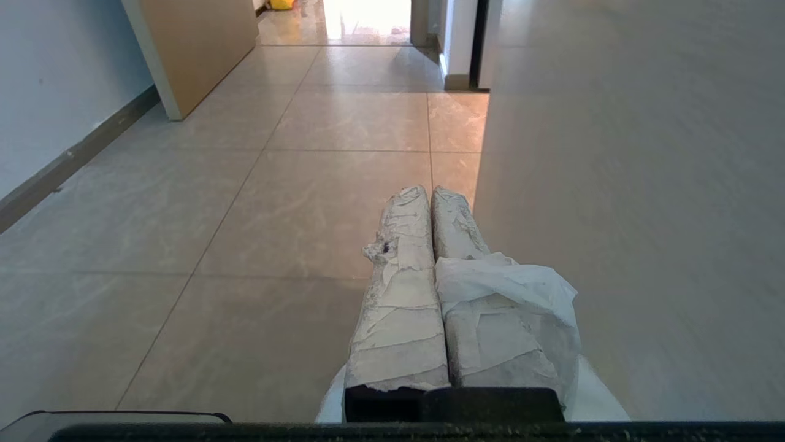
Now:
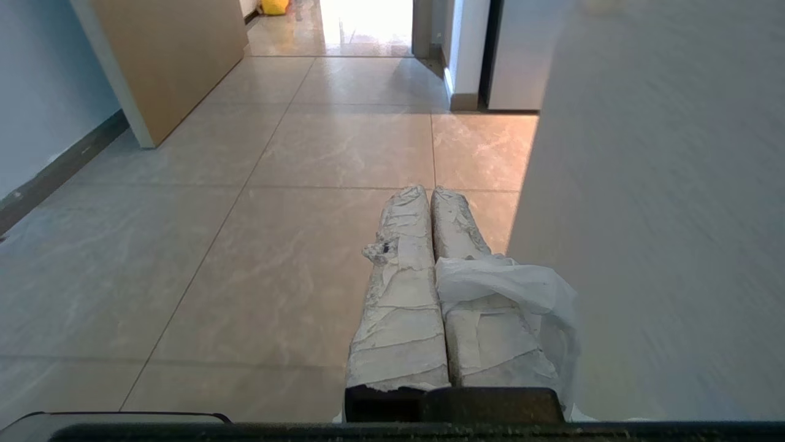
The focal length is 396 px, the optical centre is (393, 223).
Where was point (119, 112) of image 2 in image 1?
[151, 88]
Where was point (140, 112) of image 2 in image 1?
[170, 87]
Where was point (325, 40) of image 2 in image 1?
[327, 31]
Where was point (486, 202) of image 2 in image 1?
[474, 161]
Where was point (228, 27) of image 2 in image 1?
[243, 17]
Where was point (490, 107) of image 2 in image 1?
[480, 86]
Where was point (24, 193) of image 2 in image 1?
[75, 152]
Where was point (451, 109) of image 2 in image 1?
[445, 89]
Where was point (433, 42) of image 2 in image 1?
[430, 32]
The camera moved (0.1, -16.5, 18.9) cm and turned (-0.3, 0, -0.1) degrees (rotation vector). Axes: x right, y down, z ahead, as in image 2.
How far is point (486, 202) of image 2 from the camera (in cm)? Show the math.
In image 1: (474, 161)
Lens distortion: small
Corrected for the turn = (474, 161) rotated by (0.3, 0, 0.1) degrees = (474, 159)
Parallax in y = 159 - 202 = -43 px
Pixels from centre = 159 - 223 = -64 px
Depth = (focal length * move down - pixels from centre * move ahead) / parallax = (396 * (-16.5) - (-64) * 18.9) / (-43) = (-6534 - (-1209.6)) / (-43) = -5324.4 / (-43) = 123.8 cm
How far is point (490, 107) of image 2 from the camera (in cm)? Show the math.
In image 1: (480, 86)
Lens distortion: small
Corrected for the turn = (480, 86) rotated by (0.3, 0, 0.1) degrees = (480, 84)
Parallax in y = 84 - 107 = -23 px
Pixels from centre = 84 - 223 = -139 px
Depth = (focal length * move down - pixels from centre * move ahead) / parallax = (396 * (-16.5) - (-139) * 18.9) / (-23) = (-6534 - (-2627.1)) / (-23) = -3906.9 / (-23) = 169.9 cm
